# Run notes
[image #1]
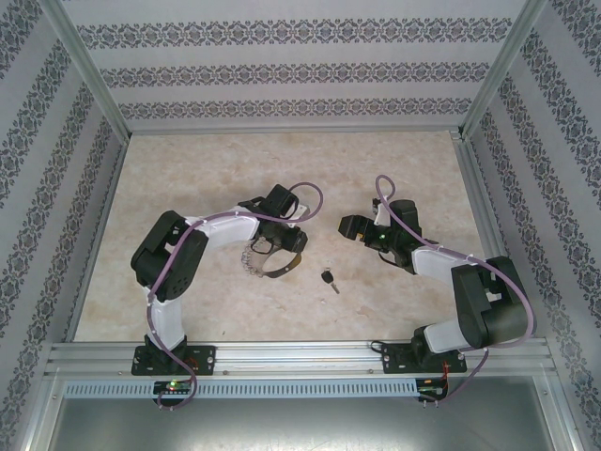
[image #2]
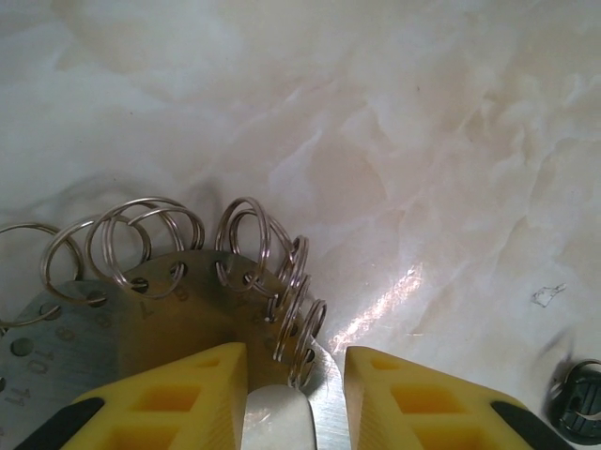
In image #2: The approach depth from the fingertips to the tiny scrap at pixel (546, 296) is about 3.9 centimetres.
